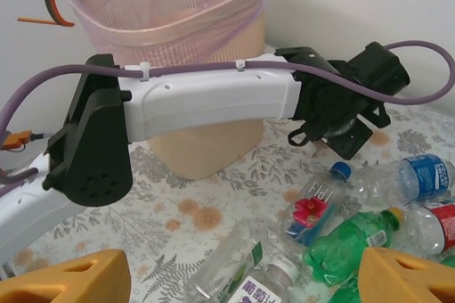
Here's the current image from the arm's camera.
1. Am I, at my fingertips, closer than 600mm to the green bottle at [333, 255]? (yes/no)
Yes
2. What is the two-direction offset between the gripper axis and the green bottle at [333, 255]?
113mm right and 250mm down
